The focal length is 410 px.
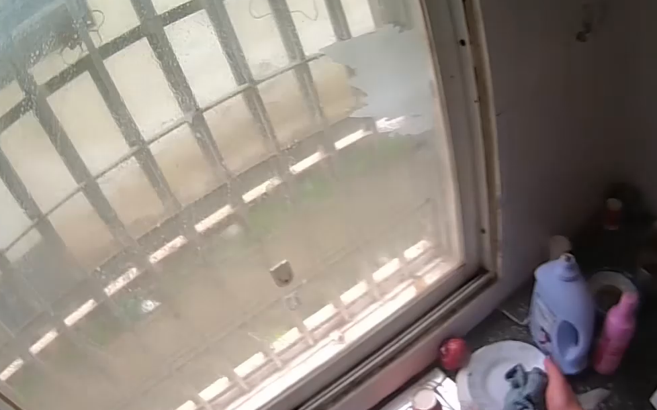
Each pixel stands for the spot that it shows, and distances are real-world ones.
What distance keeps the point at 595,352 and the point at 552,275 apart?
0.717 ft

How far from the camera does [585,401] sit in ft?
2.238

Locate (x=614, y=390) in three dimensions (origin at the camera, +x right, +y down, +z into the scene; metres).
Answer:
(0.650, 0.381, 0.693)

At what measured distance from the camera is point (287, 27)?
695 millimetres

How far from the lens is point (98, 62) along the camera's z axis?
54.2cm

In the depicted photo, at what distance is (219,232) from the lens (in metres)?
0.770

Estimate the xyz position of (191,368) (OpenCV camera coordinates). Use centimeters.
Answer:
(-31.5, 35.6, 83.9)

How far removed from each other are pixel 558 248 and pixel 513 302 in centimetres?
20.1

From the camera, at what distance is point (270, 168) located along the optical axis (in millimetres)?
777

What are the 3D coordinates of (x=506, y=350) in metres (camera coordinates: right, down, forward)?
(0.407, 0.318, 0.834)

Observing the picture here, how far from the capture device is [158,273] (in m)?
0.737

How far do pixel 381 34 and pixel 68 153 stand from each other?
1.841ft

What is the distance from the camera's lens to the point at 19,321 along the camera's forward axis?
0.614 m

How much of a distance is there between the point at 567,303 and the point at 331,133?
57.8 centimetres

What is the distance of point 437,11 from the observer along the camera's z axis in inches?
25.80

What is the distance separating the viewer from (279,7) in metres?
0.675
